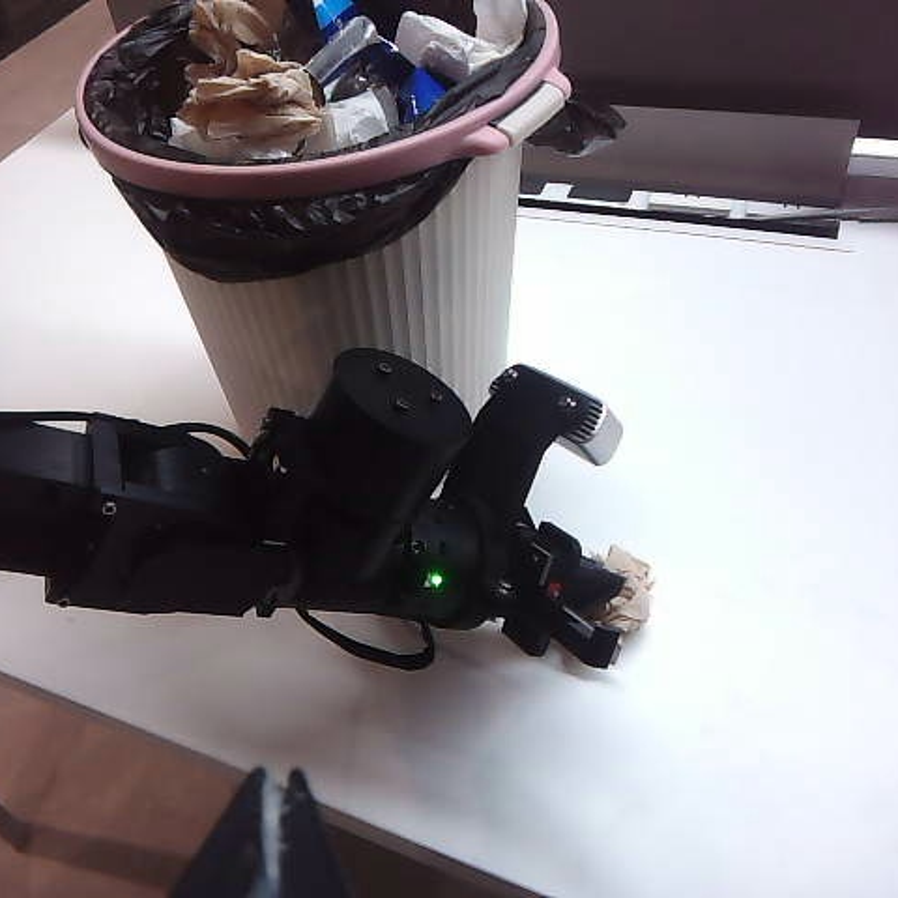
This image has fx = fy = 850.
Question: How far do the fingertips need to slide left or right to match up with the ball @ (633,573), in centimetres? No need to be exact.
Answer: 16 centimetres right

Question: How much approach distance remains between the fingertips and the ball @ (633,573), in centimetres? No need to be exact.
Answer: 31 centimetres

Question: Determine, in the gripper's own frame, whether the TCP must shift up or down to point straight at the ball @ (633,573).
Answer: down

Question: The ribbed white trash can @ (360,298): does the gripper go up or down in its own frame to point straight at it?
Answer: down

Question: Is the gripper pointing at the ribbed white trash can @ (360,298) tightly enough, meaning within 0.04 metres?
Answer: no

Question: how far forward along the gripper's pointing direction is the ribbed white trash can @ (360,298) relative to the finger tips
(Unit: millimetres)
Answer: 336 millimetres

